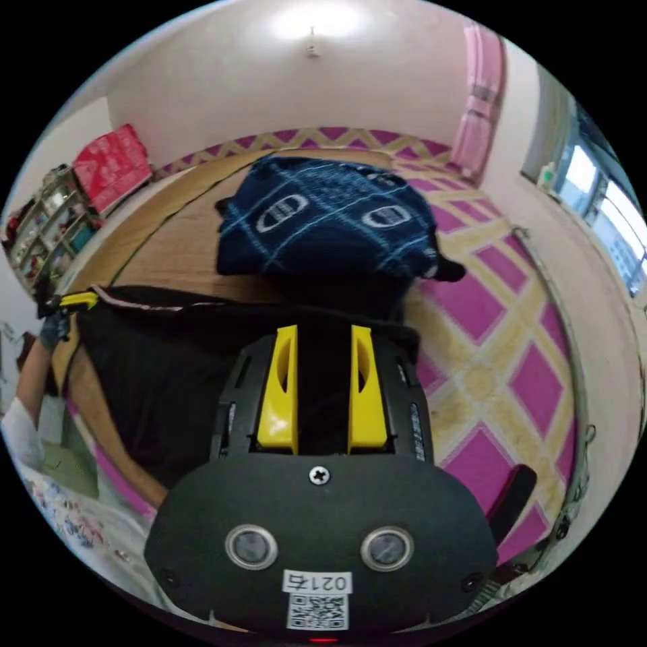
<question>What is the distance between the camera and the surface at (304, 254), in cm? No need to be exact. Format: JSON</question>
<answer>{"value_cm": 23}</answer>
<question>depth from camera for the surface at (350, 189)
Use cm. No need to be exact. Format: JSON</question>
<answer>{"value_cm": 26}</answer>
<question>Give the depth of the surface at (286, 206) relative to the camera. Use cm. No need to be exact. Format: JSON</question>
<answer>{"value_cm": 25}</answer>
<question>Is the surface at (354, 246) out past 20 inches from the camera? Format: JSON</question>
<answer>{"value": false}</answer>
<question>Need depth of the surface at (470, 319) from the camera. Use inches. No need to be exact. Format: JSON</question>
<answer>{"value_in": 12}</answer>
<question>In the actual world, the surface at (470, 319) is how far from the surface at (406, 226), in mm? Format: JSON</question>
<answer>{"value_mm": 229}</answer>
